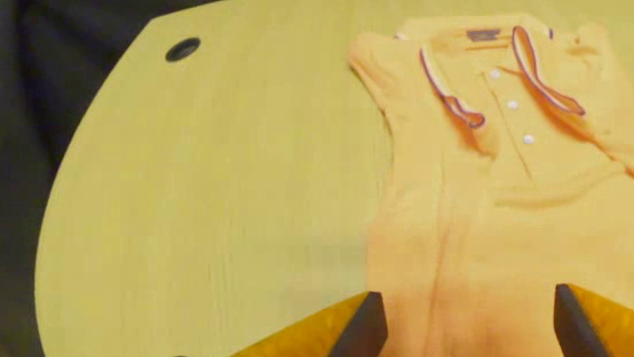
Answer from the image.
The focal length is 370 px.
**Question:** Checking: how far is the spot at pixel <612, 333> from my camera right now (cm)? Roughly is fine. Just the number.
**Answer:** 8

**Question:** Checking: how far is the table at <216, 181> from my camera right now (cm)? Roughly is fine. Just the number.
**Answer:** 33

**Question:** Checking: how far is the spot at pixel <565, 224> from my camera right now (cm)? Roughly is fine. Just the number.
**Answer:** 22

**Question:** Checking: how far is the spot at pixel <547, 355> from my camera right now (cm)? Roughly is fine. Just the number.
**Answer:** 17

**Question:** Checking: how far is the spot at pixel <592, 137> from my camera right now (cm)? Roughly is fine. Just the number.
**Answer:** 24

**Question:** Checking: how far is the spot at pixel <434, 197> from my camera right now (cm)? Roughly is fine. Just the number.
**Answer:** 26

